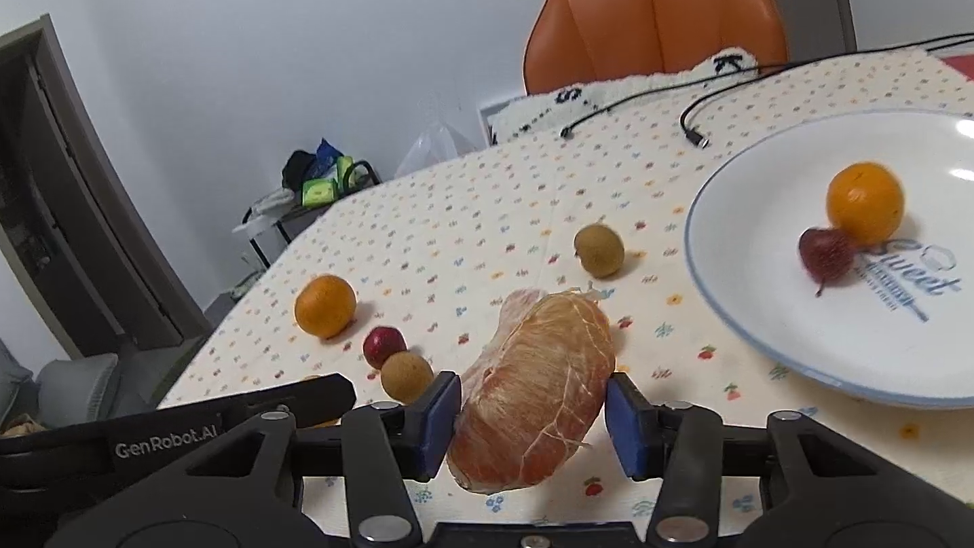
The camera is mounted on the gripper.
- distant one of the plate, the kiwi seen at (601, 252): The kiwi
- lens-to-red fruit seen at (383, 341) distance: 25.8 cm
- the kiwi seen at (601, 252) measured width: 2.3 cm
